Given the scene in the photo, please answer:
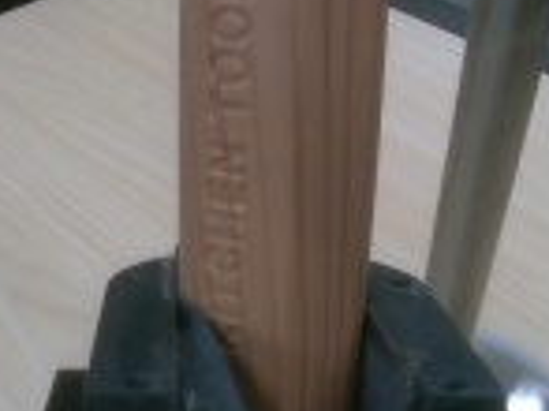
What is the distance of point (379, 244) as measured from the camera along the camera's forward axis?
430 mm

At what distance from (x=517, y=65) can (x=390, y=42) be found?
0.383m

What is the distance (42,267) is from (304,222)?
34.6 cm

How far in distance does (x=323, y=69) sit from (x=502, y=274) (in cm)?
34.8

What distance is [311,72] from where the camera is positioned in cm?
8.3

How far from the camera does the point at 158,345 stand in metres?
0.082

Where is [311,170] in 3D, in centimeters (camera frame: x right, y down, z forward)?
(0.4, -0.4, 8.5)

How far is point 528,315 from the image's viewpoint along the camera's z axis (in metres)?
0.391

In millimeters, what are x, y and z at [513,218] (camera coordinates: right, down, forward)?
(124, 8, 442)

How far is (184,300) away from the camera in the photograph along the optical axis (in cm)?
9.3

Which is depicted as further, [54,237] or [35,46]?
[35,46]

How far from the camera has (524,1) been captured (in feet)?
0.638

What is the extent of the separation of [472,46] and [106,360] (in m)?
0.154

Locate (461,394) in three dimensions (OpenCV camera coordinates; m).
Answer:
(0.017, 0.018, 0.076)

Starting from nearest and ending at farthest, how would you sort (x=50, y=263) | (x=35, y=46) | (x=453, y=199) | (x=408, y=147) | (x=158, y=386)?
(x=158, y=386), (x=453, y=199), (x=50, y=263), (x=408, y=147), (x=35, y=46)

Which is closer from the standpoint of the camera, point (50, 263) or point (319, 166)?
point (319, 166)

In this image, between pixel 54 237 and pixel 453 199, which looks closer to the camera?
pixel 453 199

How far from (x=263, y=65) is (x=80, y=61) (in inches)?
20.00

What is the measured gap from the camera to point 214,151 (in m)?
0.085

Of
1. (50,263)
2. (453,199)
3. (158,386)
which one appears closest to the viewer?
(158,386)

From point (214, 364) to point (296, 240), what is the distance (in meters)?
0.016

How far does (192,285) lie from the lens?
9.1 cm

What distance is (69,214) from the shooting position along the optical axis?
1.441 feet
